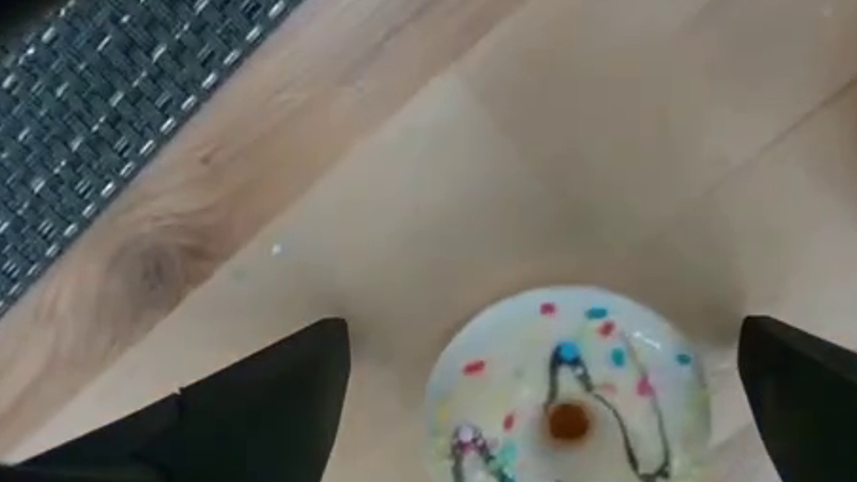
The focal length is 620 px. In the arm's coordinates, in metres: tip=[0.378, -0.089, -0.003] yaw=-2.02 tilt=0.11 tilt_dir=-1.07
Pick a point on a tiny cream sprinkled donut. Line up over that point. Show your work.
Tiny cream sprinkled donut: pixel (567, 426)
Going straight down, the gripper lands at: (550, 349)
Error right in the image ≈ 0.001 m
Error up in the image ≈ -0.009 m
Image right, in the arm's axes = (cos(yaw), sin(yaw)) = (cos(-2.02), sin(-2.02)) = (-0.434, -0.901)
Image up, in the arm's axes = (-sin(yaw), cos(yaw)) = (0.901, -0.434)
Move = error right × image right + error up × image up = 0.001 × (-0.434, -0.901) + (-0.009) × (0.901, -0.434) = (-0.009, 0.003) m
Goal = tip + move = (0.378, -0.089) + (-0.009, 0.003) = (0.369, -0.086) m
Distance to move = √((-0.009)² + 0.003²) = 0.009 m
Already lined up (within 0.02 m)? 0.009 < 0.02, so yes
